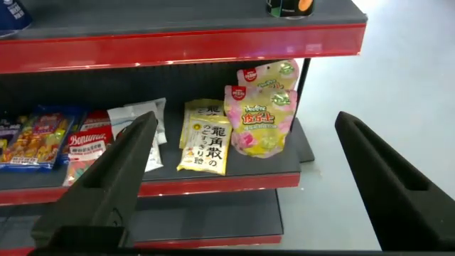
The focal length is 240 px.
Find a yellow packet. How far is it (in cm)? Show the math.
Location: (204, 155)
Edge pixels: (187, 141), (228, 147)
Apparent size = sqrt((228 - 187)^2 + (147 - 141)^2) = 41 px
Physical size ≈ 12.1 cm
Distance = focal length * physical size / apparent size = 240 * 12.1 / 41 = 70.8 cm
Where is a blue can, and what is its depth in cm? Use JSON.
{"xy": [15, 16], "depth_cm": 30.0}
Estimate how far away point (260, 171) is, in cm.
64.7
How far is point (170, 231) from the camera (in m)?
0.946
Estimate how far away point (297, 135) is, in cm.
132.6
